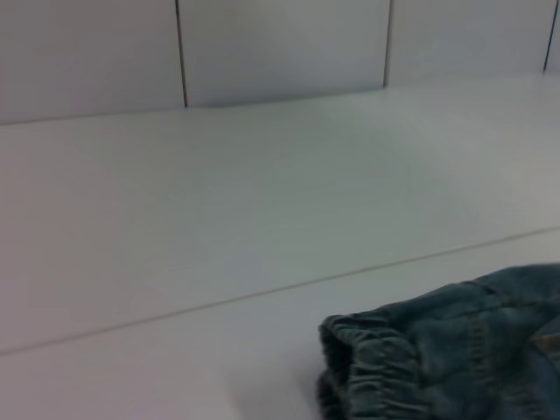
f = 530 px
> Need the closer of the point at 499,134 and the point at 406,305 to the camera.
The point at 406,305.
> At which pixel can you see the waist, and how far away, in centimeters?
367,359, 28.6 centimeters
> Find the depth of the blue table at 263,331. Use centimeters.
Not in view.
